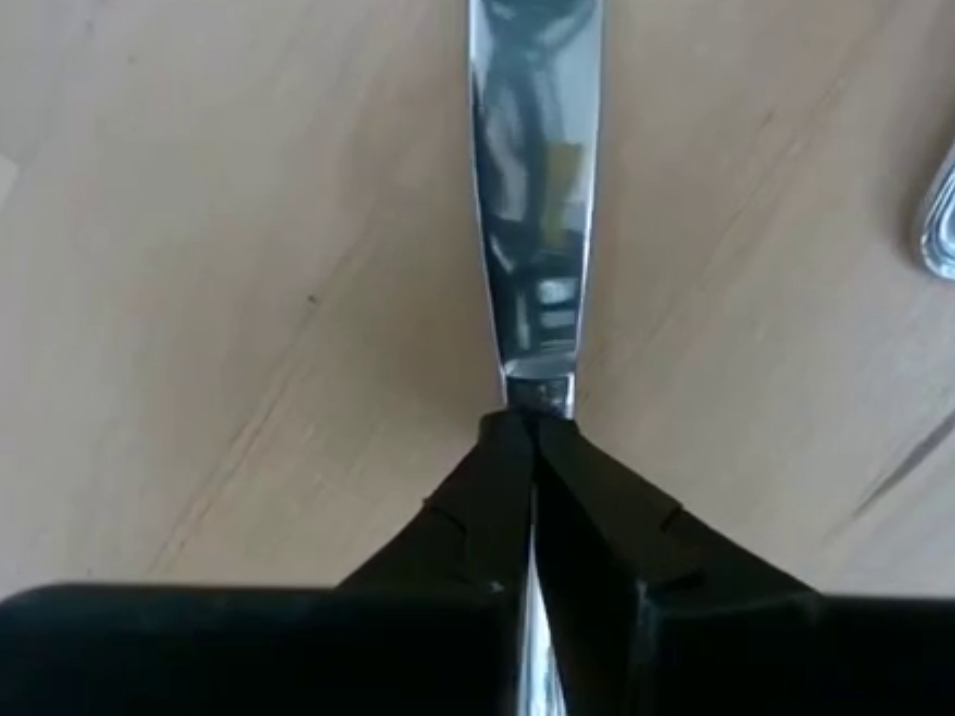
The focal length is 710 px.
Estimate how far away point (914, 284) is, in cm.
10.6
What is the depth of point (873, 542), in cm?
11.7
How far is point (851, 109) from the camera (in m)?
0.100
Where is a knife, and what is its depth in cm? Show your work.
Pixel: (527, 173)
Edge pixels: (475, 175), (594, 175)
Apparent span = 594 - 475 = 119 px
True span ≈ 1.7 cm
Depth = focal length · true span / apparent span = 710 · 1.7 / 119 = 10.1 cm
